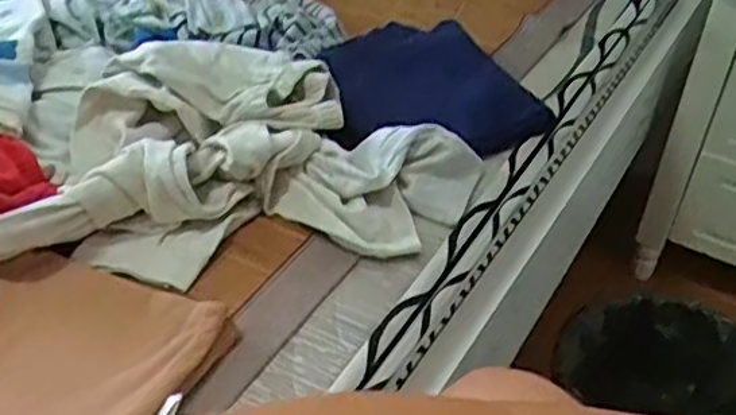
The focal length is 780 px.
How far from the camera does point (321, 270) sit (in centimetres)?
58.0

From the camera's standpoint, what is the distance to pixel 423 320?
54.9cm

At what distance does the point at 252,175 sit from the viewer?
60.9 centimetres

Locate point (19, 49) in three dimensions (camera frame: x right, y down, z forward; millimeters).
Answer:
(-292, -133, 652)

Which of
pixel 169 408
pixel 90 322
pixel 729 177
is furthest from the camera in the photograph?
pixel 729 177

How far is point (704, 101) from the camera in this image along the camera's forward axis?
38.85 inches

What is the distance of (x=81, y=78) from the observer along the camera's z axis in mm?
690

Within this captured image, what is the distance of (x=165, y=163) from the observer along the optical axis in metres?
0.58

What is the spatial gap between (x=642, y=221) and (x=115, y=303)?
0.80 m

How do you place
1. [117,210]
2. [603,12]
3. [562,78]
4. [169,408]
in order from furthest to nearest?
[603,12] → [562,78] → [117,210] → [169,408]

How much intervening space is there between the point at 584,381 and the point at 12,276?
0.67 m

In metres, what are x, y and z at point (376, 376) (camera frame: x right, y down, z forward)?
(0.006, 0.111, 0.512)

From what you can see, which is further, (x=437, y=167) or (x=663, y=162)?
(x=663, y=162)

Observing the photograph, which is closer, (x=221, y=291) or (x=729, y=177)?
(x=221, y=291)

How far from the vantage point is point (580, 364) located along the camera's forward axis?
94.7cm

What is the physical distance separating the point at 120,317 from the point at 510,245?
33.3cm

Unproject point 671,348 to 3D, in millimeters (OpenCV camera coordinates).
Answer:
(338, 157, 864)

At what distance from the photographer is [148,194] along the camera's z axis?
1.916 ft

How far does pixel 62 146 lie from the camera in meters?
0.62

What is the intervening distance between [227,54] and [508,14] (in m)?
0.41

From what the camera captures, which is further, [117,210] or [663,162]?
[663,162]

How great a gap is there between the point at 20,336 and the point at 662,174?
0.86 meters

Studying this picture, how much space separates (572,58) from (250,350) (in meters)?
0.48
